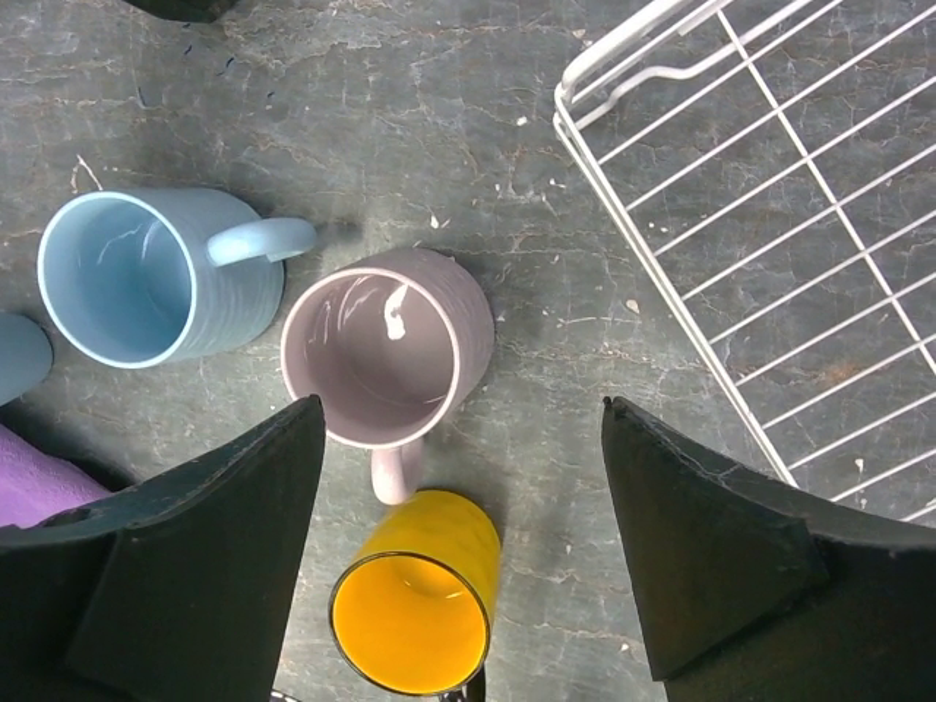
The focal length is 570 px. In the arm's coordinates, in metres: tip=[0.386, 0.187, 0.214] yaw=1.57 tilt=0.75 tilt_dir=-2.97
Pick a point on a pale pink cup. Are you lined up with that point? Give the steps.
Pale pink cup: at (388, 337)
Going straight down, the gripper lands at: (517, 331)
Gap right in the picture ≈ -0.081 m
Gap up in the picture ≈ -0.005 m
Picture right, in the arm's axes = (cos(yaw), sin(yaw)) = (cos(1.57), sin(1.57)) = (0.001, 1.000)
Picture up, in the arm's axes = (-sin(yaw), cos(yaw)) = (-1.000, 0.001)
Move = gap right × picture right + gap up × picture up = -0.081 × (0.001, 1.000) + (-0.005) × (-1.000, 0.001) = (0.005, -0.081) m
Target = tip + move = (0.386, 0.187) + (0.005, -0.081) = (0.391, 0.106) m
Length of the move = √(0.005² + (-0.081)²) = 0.081 m
Lined up (within 0.02 m)? 0.081 ≥ 0.02, so no
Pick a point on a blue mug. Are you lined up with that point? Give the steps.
Blue mug: at (157, 277)
Going straight down, the gripper lands at: (517, 331)
Gap right in the picture ≈ -0.226 m
Gap up in the picture ≈ 0.033 m
Picture right, in the arm's axes = (cos(yaw), sin(yaw)) = (cos(1.57), sin(1.57)) = (0.001, 1.000)
Picture up, in the arm's axes = (-sin(yaw), cos(yaw)) = (-1.000, 0.001)
Move = gap right × picture right + gap up × picture up = -0.226 × (0.001, 1.000) + 0.033 × (-1.000, 0.001) = (-0.033, -0.226) m
Target = tip + move = (0.386, 0.187) + (-0.033, -0.226) = (0.353, -0.039) m
Length of the move = √((-0.033)² + (-0.226)²) = 0.228 m
Lined up (within 0.02 m)? 0.228 ≥ 0.02, so no
